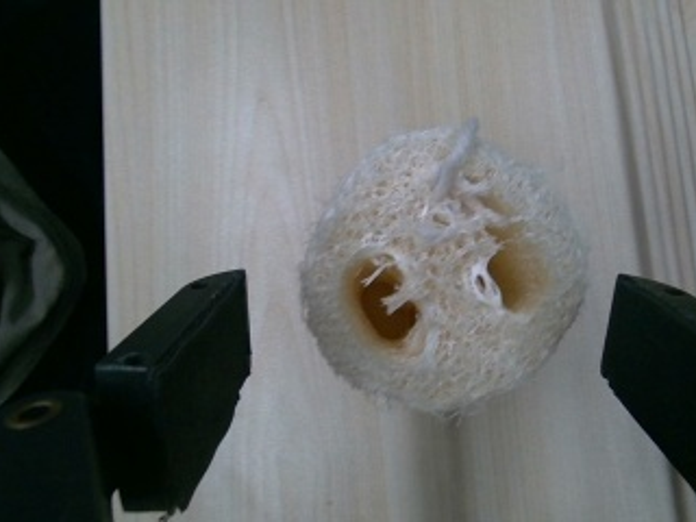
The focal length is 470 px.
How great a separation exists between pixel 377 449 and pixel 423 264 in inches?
4.20

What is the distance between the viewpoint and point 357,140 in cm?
19.0

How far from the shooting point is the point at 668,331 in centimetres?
7.6

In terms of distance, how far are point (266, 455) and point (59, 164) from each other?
23.8 cm

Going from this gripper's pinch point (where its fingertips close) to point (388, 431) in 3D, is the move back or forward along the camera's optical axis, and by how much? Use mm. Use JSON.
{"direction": "forward", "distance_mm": 65}

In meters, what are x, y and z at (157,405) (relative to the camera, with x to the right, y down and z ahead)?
(-0.025, 0.019, 0.065)

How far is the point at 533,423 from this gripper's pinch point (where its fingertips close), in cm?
9.3

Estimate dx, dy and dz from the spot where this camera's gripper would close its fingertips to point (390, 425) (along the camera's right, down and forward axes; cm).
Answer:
(0.0, 5.5, 6.5)

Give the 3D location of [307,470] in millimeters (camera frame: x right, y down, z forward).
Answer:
(-15, 79, 180)

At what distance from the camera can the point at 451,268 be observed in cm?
9.6

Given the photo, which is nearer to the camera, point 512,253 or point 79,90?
point 512,253

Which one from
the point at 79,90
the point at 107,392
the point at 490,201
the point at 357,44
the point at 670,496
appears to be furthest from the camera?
the point at 79,90

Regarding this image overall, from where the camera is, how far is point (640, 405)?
0.08 m

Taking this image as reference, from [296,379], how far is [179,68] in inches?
5.51

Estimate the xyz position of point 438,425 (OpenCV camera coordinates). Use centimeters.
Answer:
(3.4, 6.1, 17.4)

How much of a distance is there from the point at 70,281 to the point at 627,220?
12.25 inches

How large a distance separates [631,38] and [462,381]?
6.39 inches

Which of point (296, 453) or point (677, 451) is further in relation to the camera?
point (296, 453)

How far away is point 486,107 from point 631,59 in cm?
5.9

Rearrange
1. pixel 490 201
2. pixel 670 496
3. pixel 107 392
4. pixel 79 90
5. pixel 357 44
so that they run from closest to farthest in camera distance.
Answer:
pixel 107 392 < pixel 490 201 < pixel 670 496 < pixel 357 44 < pixel 79 90

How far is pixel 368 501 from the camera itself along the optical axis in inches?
6.89

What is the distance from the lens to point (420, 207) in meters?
0.10

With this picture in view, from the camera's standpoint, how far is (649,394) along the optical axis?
3.21 inches

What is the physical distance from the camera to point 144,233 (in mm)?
201

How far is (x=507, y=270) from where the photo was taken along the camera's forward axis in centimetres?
9.8

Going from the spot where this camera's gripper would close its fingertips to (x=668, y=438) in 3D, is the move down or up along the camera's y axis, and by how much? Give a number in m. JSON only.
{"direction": "down", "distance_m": 0.024}

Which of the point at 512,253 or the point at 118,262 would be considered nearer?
the point at 512,253
